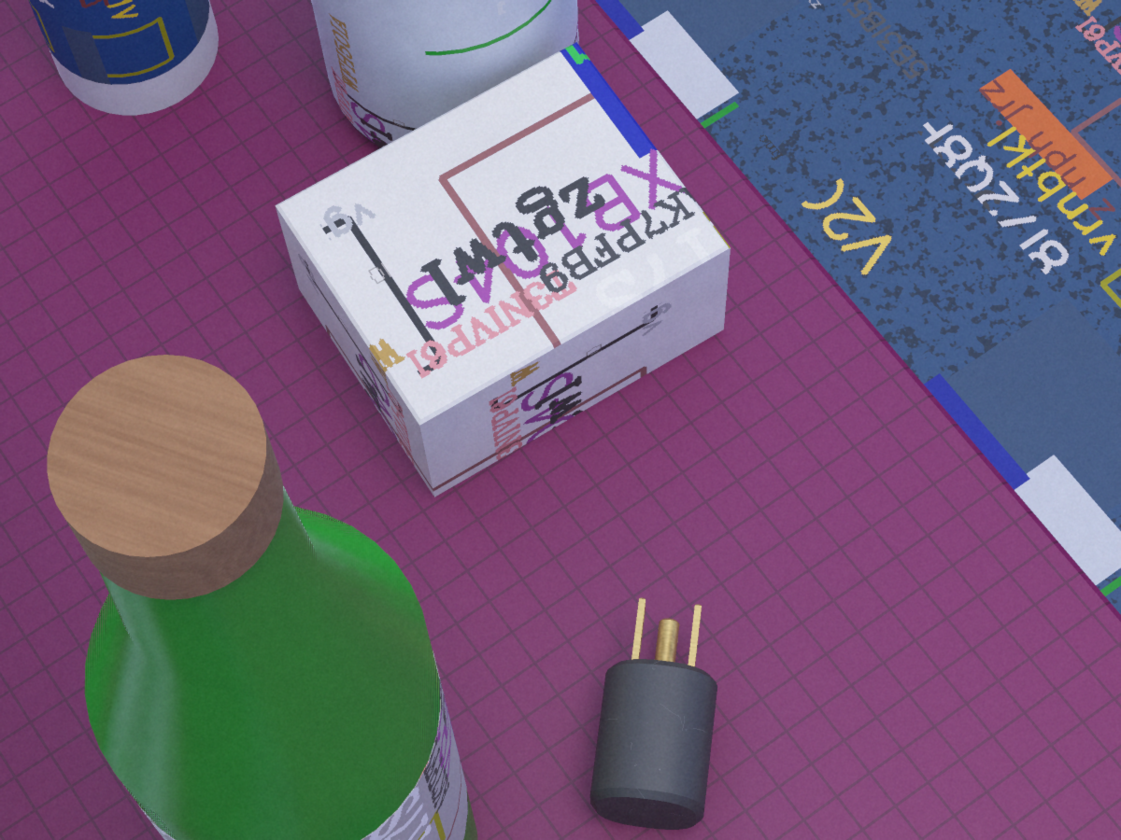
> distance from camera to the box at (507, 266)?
53.7 cm.
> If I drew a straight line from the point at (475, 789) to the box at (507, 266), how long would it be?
12.1 cm.
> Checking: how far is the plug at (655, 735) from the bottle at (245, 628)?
18.2 cm.
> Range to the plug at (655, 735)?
50.7 cm.
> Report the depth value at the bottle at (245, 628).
34.2 cm.
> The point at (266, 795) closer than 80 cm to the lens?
Yep.
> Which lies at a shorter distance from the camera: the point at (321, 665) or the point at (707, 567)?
The point at (321, 665).
